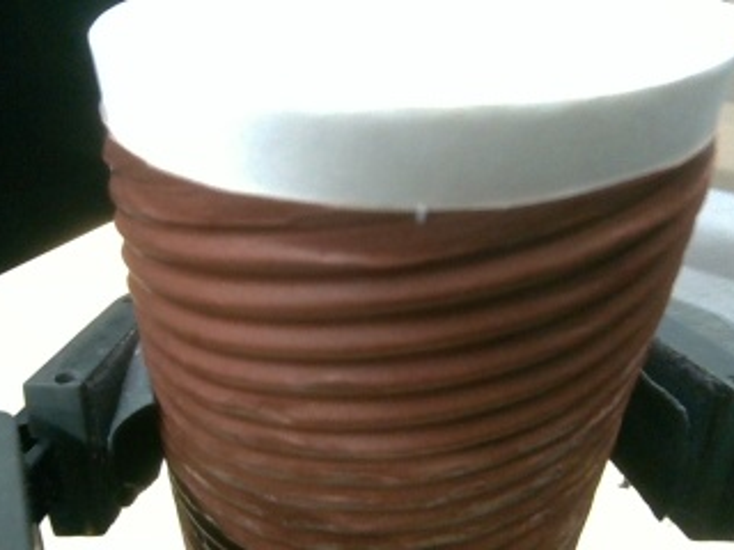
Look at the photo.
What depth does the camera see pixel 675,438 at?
2.9 inches.
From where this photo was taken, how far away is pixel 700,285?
66.0 inches.
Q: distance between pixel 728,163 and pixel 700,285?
17.0 inches.
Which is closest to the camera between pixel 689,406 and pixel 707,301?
Pixel 689,406.
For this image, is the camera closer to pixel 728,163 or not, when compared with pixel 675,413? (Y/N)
N.
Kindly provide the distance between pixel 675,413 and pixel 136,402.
3.0 inches.
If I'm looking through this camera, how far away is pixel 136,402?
2.7 inches.
